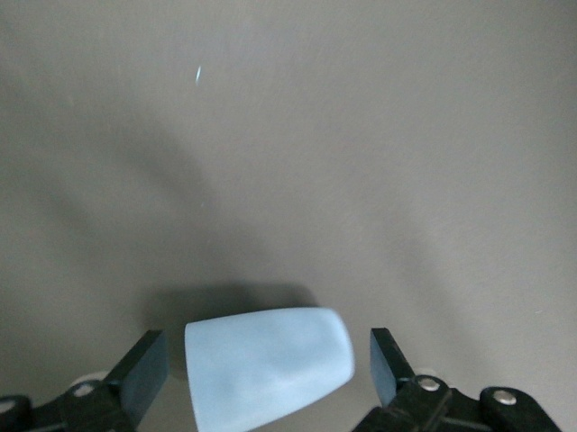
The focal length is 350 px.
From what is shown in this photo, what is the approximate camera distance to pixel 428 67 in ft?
0.807

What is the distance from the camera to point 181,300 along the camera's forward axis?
0.259 metres

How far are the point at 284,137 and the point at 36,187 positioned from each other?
16.2cm

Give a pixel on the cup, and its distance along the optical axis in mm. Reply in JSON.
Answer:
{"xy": [268, 364], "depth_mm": 204}

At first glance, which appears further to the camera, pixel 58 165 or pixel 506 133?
pixel 506 133

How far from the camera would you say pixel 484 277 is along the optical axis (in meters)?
0.308

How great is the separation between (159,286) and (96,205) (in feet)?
0.232

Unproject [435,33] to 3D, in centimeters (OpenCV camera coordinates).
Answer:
(10.0, -12.9, 24.0)

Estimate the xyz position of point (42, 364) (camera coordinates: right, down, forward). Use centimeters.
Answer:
(-18.1, 10.5, 25.2)

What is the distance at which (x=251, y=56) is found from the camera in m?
0.222

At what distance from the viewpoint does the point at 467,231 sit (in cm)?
29.1

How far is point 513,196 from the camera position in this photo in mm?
290

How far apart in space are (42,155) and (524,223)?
36.8 centimetres

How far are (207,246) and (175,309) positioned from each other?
5.6 cm

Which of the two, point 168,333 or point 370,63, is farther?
point 168,333

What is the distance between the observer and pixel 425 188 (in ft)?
0.892

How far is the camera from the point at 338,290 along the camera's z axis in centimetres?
28.3
